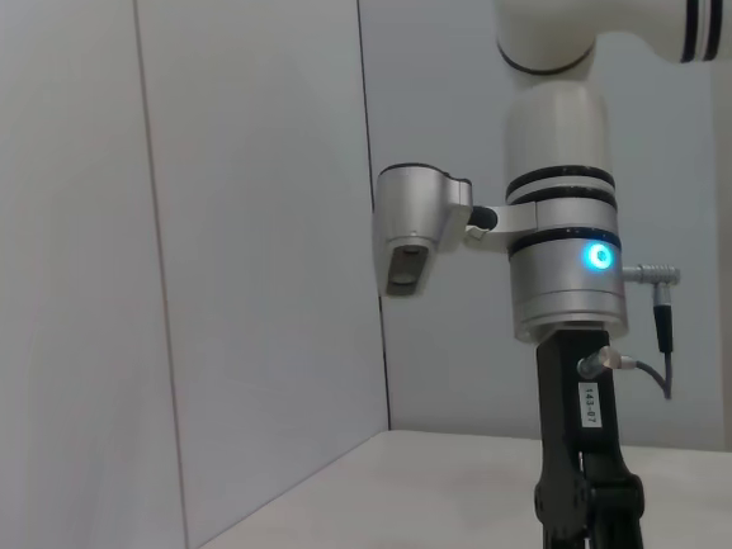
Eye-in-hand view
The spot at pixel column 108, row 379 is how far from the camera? 56.2 cm
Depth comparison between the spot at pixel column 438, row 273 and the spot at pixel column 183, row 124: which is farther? the spot at pixel column 438, row 273
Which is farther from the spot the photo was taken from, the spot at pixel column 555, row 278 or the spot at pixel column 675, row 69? the spot at pixel column 675, row 69
